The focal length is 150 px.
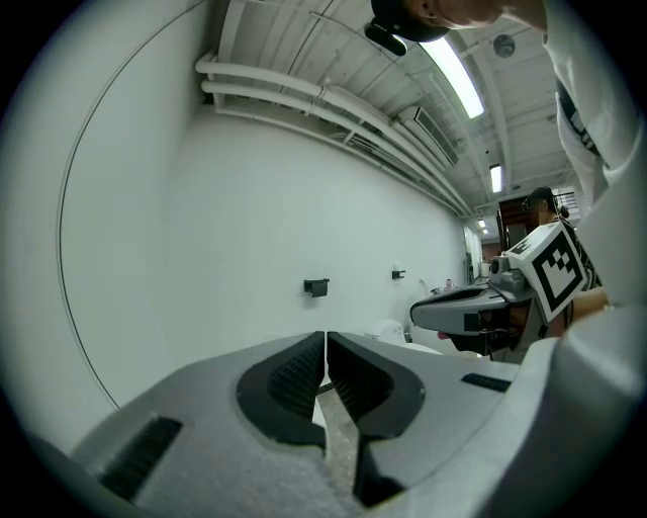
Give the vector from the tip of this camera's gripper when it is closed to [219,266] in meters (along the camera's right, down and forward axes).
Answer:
(-0.672, 0.003, 0.772)

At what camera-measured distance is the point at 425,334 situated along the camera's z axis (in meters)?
1.418

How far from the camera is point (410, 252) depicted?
1967 millimetres

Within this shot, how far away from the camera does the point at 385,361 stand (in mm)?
66

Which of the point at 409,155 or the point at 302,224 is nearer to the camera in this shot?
the point at 302,224

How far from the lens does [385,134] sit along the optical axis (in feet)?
3.993

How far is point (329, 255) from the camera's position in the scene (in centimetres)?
129.4

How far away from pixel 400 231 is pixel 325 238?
1.186 meters

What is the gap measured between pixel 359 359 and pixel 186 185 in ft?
4.270

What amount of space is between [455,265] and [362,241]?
3.303 meters

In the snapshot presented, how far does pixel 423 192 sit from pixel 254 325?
322.0 cm

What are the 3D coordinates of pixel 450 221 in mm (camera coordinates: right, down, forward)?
(3219, -928, 3148)

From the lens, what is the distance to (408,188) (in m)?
2.130

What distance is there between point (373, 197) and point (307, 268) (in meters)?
1.147

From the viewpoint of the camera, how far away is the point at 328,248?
1296 millimetres

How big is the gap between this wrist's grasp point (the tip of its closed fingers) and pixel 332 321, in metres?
1.260

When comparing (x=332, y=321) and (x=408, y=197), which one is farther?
(x=408, y=197)

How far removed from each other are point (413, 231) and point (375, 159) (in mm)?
1159

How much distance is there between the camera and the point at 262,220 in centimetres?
104.0

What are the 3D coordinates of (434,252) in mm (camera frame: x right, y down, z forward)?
(2010, -97, 2403)

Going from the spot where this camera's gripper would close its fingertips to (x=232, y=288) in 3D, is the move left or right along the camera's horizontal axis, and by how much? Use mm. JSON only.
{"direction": "left", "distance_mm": 601}

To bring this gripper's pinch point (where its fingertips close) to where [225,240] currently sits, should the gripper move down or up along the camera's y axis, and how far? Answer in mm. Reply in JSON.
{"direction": "up", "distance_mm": 169}

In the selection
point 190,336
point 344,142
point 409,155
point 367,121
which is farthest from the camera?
point 409,155

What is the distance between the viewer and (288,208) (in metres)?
1.144

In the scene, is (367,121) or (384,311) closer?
(367,121)

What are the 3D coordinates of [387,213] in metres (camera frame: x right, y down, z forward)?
(0.799, -0.539, 1.759)

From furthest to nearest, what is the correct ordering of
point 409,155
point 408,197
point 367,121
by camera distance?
point 408,197 → point 409,155 → point 367,121
